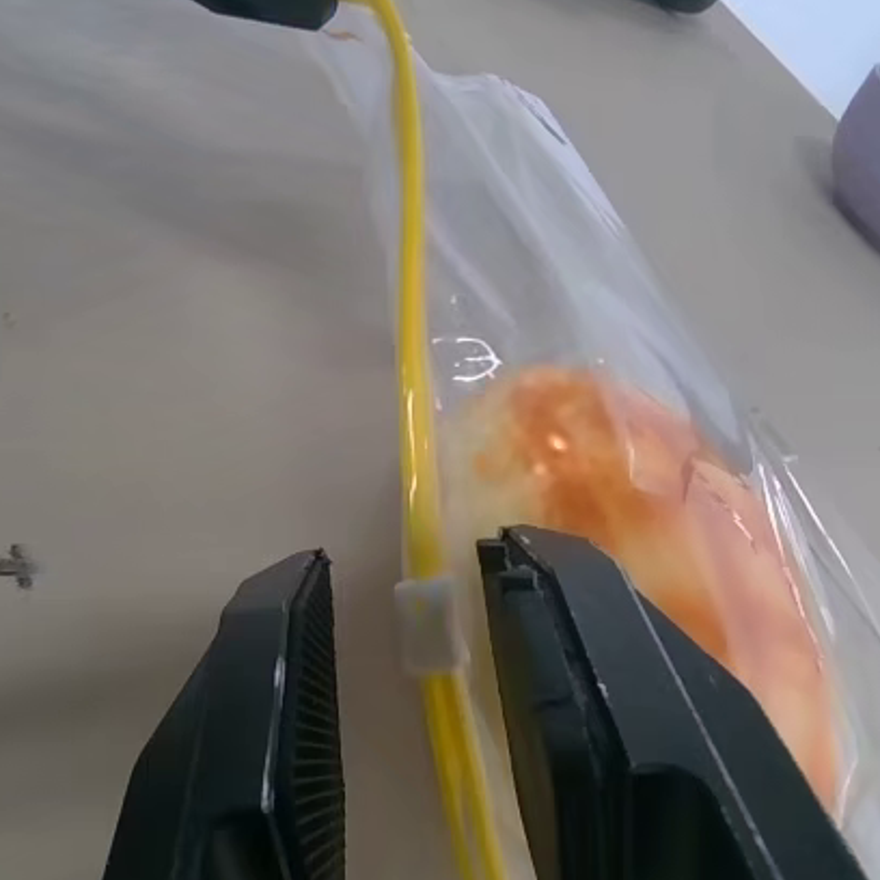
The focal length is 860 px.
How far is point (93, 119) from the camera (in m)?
0.191
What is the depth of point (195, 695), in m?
0.072
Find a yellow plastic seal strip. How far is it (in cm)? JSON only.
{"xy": [449, 717], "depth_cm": 10.6}
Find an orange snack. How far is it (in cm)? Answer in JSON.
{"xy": [570, 451], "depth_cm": 12.4}
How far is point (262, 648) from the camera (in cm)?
7.5
